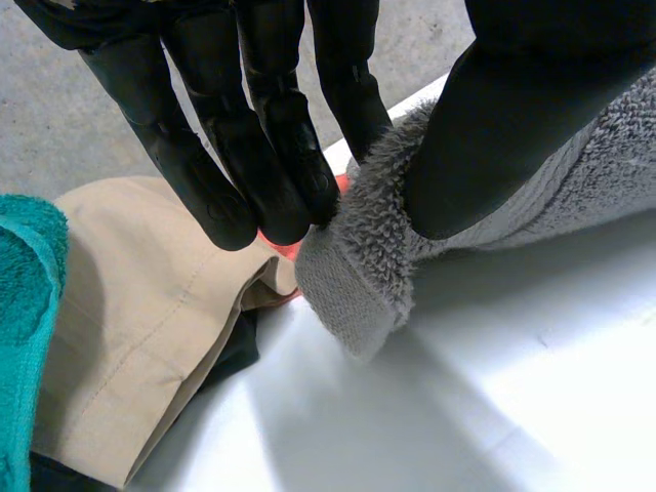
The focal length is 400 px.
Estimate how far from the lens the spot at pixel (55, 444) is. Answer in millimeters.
About 169 mm
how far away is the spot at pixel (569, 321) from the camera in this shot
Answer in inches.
About 7.2 in
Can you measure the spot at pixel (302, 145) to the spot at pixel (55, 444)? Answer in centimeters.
About 16.3 cm
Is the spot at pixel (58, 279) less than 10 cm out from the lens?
No
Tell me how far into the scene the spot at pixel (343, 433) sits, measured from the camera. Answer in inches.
About 7.6 in
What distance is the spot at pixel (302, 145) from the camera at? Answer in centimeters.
About 13.1 cm
